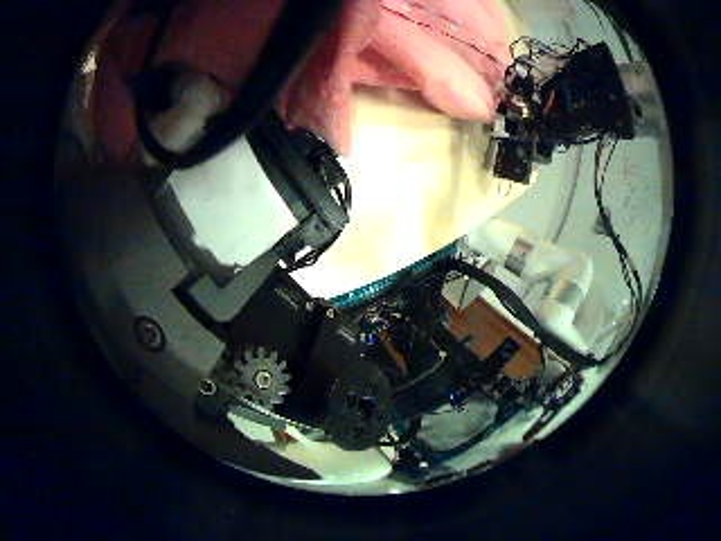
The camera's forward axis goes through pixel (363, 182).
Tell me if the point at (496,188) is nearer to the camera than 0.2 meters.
no
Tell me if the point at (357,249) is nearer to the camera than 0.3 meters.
yes
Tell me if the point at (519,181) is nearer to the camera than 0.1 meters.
no
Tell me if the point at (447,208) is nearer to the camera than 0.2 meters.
no
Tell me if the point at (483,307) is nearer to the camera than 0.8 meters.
no
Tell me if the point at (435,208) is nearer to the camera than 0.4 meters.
yes
